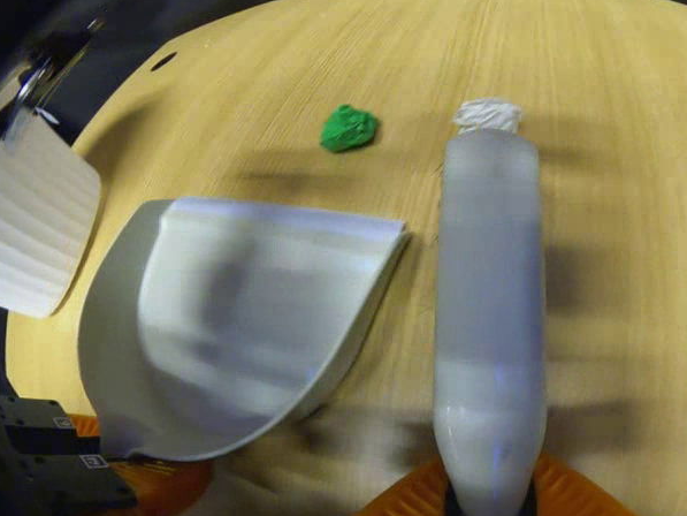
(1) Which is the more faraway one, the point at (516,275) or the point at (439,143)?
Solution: point at (439,143)
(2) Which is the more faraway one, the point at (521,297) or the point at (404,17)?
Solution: point at (404,17)
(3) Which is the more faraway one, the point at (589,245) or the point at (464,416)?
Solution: point at (589,245)
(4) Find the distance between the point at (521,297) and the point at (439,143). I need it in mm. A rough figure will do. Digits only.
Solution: 145
